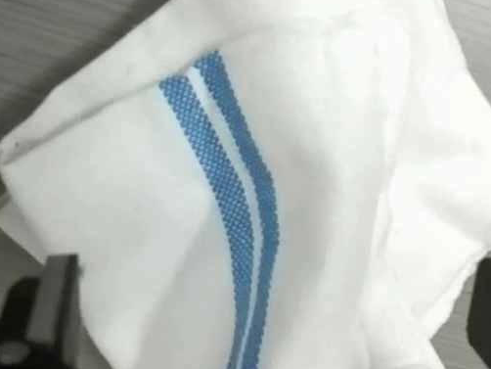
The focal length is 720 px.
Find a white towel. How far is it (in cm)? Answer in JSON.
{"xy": [274, 168], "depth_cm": 22.2}
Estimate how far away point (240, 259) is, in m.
0.230
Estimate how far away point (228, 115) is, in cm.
22.4
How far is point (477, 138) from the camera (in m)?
0.239
